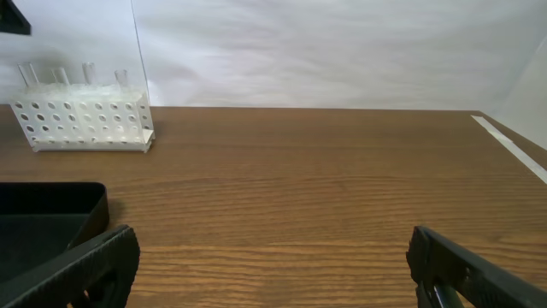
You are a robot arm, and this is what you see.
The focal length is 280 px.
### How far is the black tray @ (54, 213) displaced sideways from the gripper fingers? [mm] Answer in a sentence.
The left/right gap between the gripper fingers and the black tray measures 266 mm to the left.

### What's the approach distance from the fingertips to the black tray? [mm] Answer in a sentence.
Moving straight along its axis, the tool tip reaches the level of the black tray after 147 mm.

